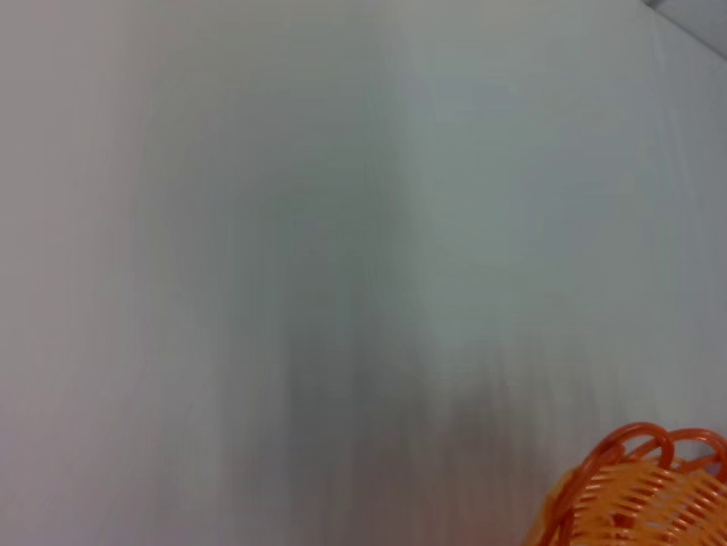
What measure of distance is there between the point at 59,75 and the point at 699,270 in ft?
1.15

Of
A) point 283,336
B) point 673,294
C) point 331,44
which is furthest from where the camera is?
point 673,294

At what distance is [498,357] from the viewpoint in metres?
0.27

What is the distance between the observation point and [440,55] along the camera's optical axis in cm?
30.0

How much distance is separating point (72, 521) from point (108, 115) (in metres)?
0.11

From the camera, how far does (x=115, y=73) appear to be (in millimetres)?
199

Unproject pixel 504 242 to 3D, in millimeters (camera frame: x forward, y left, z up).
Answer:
(291, -63, 14)

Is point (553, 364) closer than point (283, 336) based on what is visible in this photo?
No

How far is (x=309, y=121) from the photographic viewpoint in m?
0.24

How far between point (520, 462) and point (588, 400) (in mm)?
56

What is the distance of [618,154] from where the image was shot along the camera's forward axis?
0.38 m

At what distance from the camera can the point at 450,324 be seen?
257mm

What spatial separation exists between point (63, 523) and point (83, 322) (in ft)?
0.15

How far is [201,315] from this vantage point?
0.20 m

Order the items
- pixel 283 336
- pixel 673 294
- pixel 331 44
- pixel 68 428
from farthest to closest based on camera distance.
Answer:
pixel 673 294
pixel 331 44
pixel 283 336
pixel 68 428

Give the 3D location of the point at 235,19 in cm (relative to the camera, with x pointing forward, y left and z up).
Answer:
(23.3, 4.0, 8.6)

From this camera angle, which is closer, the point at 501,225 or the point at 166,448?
the point at 166,448

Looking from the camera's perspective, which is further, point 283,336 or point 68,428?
point 283,336

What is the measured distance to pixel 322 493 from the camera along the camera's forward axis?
0.20 m

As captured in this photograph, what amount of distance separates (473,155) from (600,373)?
11.2cm

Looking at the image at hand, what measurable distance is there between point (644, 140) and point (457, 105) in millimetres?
161

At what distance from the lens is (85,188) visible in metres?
0.18

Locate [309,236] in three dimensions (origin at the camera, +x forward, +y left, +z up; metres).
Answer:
(0.227, 0.015, 0.013)
